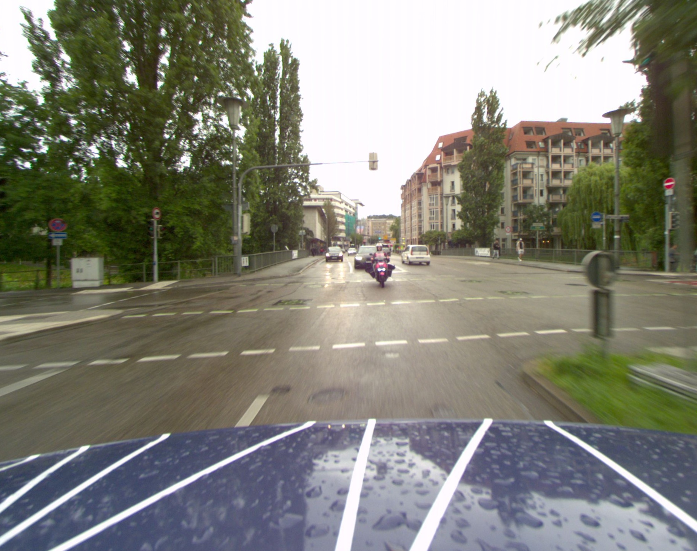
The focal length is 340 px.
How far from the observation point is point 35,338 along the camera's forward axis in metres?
7.54

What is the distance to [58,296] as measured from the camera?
15.3 metres

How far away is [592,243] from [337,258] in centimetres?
3980

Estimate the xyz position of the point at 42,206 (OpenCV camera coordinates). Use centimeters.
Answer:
(-1359, -314, 1618)

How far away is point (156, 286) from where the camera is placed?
16836mm

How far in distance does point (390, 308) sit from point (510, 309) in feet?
10.2

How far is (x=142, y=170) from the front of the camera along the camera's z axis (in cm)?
1509

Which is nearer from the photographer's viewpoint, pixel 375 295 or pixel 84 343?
pixel 84 343

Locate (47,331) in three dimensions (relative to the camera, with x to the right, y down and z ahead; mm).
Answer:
(-6596, 1179, 8230)

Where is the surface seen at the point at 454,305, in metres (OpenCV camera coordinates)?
(3.01, 0.82, 9.57)

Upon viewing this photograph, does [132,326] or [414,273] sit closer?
[132,326]

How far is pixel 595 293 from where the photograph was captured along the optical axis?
3.71m

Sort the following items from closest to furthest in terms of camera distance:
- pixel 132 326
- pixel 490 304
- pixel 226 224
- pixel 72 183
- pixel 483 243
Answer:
pixel 132 326
pixel 490 304
pixel 226 224
pixel 72 183
pixel 483 243

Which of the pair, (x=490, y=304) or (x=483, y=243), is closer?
(x=490, y=304)

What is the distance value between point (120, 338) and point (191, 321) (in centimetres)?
162

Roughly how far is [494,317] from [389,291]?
18.0ft

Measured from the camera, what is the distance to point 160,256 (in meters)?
18.3

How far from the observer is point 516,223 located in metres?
59.0

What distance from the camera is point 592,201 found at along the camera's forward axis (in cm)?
4586

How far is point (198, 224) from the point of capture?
18.2 metres

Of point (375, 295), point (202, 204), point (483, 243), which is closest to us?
point (375, 295)

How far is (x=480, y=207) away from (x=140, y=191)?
4335 cm

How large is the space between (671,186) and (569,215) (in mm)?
37665
